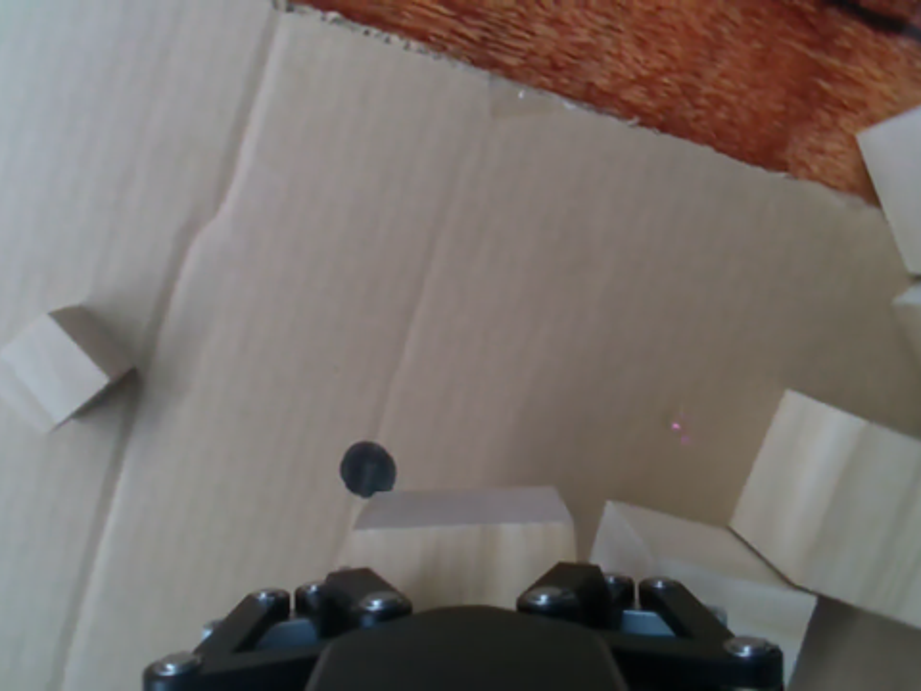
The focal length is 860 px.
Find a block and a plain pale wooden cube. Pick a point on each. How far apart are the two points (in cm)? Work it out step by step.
Block: pixel (864, 511), depth ≈ 29.4 cm
Plain pale wooden cube: pixel (651, 544), depth ≈ 30.2 cm
Gap in the image plane ≈ 7.1 cm
Depth gap = 30.2 - 29.4 = 0.8 cm
Straight-line distance = √(gap in the image plane² + depth gap²) = √(7.1² + 0.8²) = 7.1 cm
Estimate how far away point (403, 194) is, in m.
0.322
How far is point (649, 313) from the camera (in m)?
0.338
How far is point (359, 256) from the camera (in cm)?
32.3
